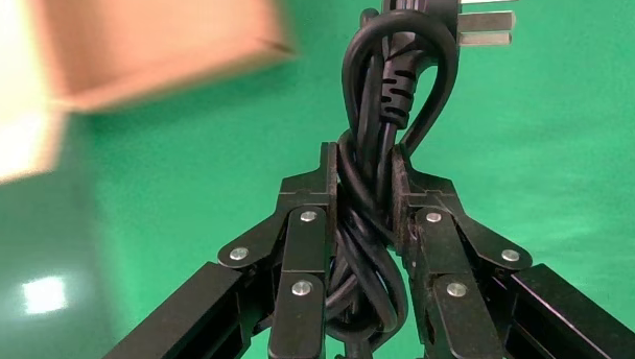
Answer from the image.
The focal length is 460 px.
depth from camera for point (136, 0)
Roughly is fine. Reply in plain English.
The camera is separated from point (136, 0) by 0.38 meters.

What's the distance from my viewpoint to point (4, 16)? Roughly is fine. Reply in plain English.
Seen from the camera, point (4, 16) lies at a depth of 0.38 meters.

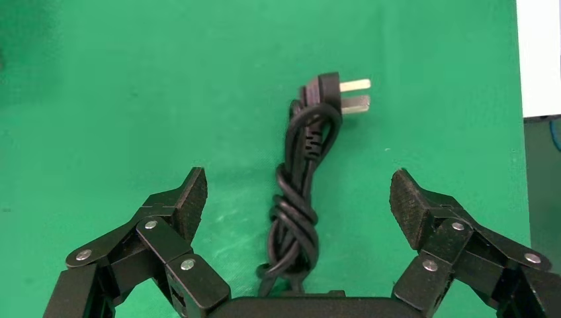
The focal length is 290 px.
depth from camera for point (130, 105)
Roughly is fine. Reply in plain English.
The camera is separated from point (130, 105) by 0.21 meters.

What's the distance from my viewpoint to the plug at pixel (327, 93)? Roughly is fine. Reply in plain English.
Seen from the camera, the plug at pixel (327, 93) lies at a depth of 0.19 meters.

